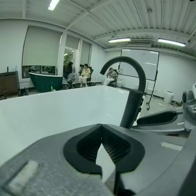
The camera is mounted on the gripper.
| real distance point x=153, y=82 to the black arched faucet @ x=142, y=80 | 402 centimeters. |
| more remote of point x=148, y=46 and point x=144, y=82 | Point x=148, y=46. |
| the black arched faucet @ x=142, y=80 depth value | 19 centimeters. |
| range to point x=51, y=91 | 209 centimeters. |
